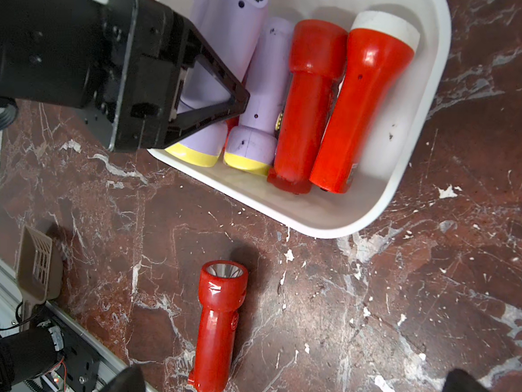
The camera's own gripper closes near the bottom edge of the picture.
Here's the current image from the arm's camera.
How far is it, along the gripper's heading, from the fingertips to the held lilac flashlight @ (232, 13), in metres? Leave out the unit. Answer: 0.170
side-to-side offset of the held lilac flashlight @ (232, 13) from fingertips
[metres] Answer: left by 0.039
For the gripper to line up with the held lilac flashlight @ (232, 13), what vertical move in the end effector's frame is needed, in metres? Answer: up by 0.106
